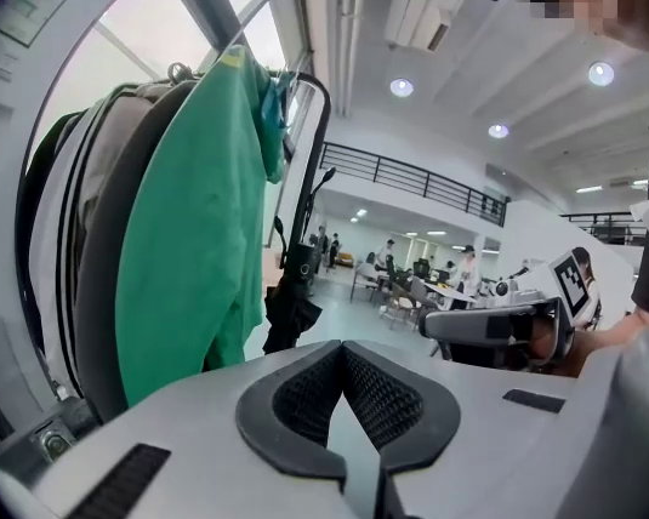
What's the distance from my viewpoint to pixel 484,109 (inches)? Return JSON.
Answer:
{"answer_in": 124.0}
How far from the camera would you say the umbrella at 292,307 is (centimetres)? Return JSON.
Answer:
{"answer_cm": 37.7}
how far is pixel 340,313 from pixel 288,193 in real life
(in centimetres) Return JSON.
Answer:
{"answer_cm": 249.3}
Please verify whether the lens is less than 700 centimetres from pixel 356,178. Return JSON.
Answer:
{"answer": true}
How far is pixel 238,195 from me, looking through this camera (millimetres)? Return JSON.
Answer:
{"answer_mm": 188}
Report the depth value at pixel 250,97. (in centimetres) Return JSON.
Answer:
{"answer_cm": 21.5}
